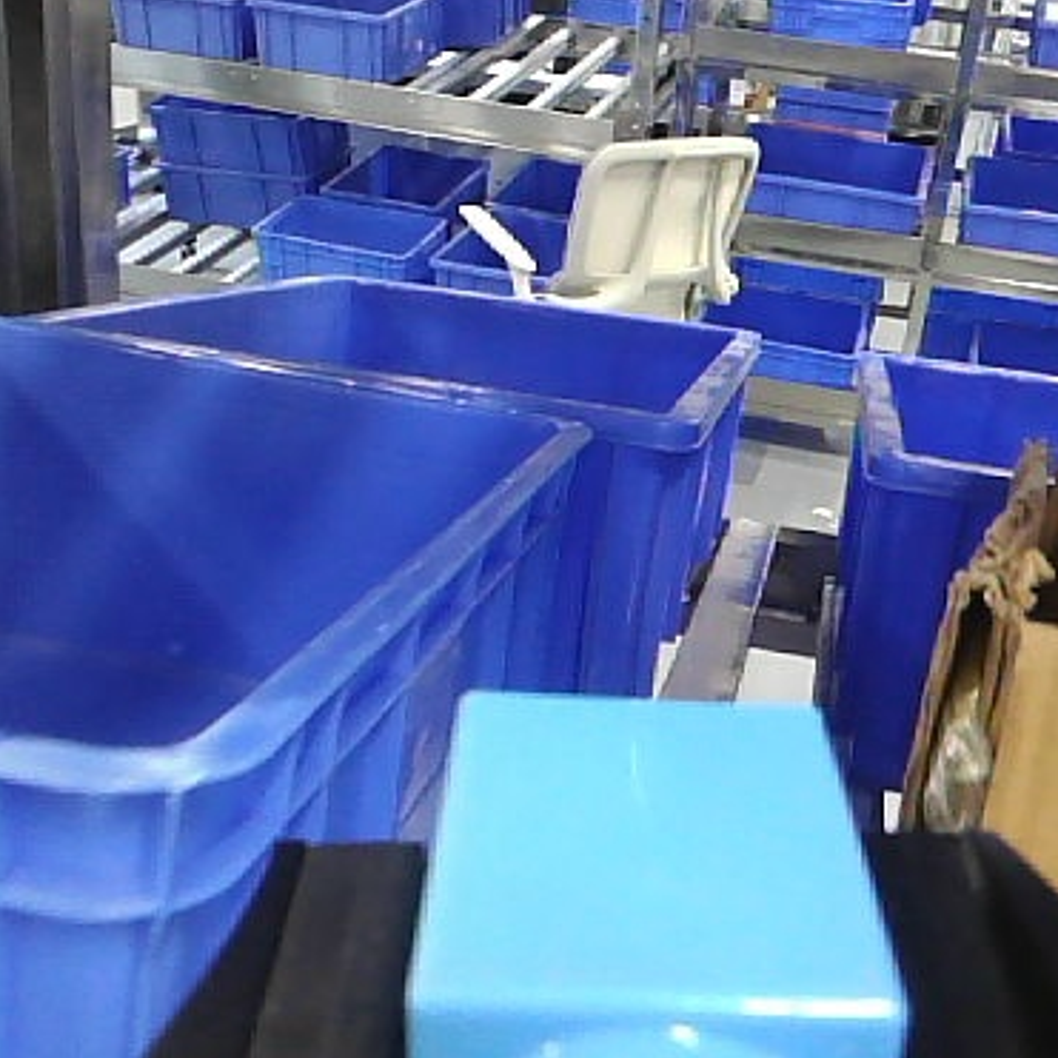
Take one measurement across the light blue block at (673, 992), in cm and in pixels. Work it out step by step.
True span ≈ 2.9 cm
Endpoints: (409, 992), (899, 992)
Span in the image = 899 − 409 = 490 px
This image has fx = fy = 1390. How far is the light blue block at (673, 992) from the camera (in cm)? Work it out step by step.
Depth = focal length × true span / span in the image = 1390 × 2.9 / 490 = 8.2 cm
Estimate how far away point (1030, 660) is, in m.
0.346
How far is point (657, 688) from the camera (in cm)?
80.8
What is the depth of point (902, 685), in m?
0.696
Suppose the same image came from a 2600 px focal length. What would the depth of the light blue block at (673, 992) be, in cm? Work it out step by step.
Depth = focal length × true span / span in the image = 2600 × 2.9 / 490 = 15.4 cm
